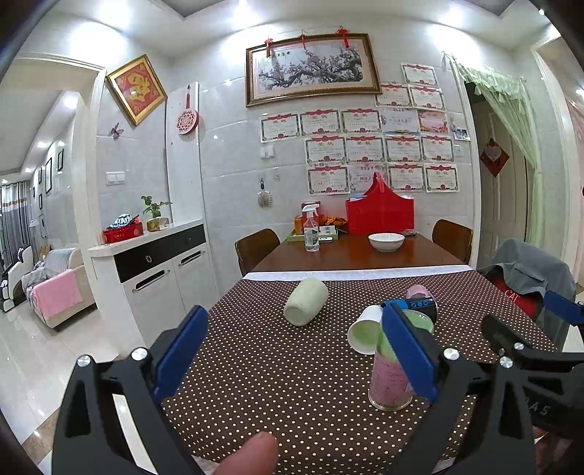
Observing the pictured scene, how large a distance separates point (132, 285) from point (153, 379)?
4.045 ft

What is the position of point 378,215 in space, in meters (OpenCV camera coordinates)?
(0.504, -0.171, 1.269)

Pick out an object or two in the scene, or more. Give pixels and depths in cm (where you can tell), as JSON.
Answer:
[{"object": "white bowl", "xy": [386, 241]}, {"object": "white paper cup", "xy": [365, 331], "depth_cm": 37.3}, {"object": "cream cup", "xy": [307, 301], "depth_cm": 46.5}]

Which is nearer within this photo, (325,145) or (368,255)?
(368,255)

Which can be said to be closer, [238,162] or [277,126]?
[277,126]

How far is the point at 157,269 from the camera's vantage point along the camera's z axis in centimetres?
117.0

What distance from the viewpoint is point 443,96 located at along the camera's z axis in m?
1.116

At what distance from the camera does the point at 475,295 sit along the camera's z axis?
0.453 metres

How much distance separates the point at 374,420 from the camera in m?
0.217

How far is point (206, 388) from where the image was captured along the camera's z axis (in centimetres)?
29.2

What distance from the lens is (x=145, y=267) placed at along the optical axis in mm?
1077

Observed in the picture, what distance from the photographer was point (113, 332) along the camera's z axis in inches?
40.79

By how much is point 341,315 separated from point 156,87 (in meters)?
2.196

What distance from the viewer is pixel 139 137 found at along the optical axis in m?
1.287

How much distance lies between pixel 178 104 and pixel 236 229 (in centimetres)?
126.3

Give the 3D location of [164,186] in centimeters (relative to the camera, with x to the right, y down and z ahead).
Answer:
(-110.8, -49.4, 165.4)

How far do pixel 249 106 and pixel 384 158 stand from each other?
41.29 inches

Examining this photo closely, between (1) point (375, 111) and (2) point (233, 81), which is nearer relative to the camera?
(1) point (375, 111)
